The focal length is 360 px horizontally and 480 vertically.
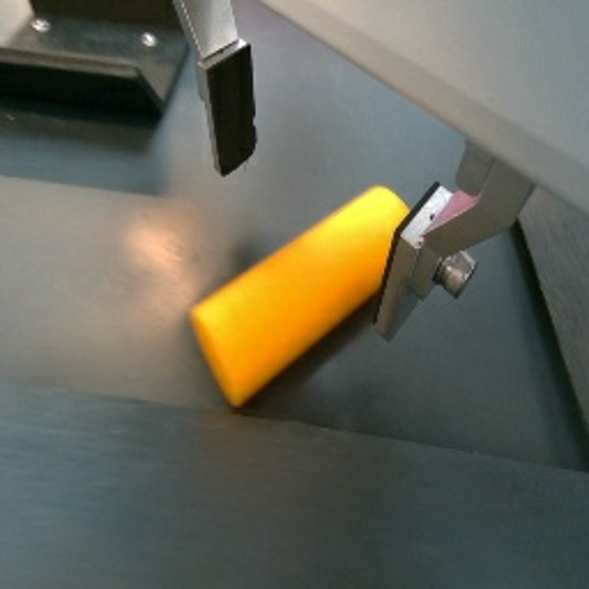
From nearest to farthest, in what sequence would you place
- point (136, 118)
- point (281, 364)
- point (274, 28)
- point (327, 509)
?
point (327, 509)
point (281, 364)
point (136, 118)
point (274, 28)

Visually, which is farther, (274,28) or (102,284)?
(274,28)

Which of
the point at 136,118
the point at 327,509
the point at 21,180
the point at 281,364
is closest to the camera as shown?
the point at 327,509

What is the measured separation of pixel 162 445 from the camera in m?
0.104

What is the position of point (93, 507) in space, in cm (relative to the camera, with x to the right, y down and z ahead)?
(-4.4, 3.6, 8.1)

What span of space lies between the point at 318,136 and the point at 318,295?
110mm

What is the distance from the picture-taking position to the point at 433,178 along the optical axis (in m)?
0.210

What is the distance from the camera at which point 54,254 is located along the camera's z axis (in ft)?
0.555

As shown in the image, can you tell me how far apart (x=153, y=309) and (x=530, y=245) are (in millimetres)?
181

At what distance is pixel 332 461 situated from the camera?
4.27 inches

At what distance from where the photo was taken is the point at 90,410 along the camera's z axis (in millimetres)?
115

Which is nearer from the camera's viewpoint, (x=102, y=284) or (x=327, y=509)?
(x=327, y=509)

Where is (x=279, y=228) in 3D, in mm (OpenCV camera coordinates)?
(-4, -25, 184)

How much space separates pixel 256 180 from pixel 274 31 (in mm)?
139

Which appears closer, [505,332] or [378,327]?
[378,327]

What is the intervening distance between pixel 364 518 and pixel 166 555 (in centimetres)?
4.7

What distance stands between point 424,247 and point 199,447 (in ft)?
0.264

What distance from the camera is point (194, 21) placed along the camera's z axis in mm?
146

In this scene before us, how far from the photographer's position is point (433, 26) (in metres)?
0.060

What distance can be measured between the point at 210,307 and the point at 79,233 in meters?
0.090

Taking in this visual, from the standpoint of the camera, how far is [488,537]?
0.289 ft

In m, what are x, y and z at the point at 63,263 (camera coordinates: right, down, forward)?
(-0.105, -0.011, 0.167)

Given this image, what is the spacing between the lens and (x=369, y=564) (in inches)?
3.00
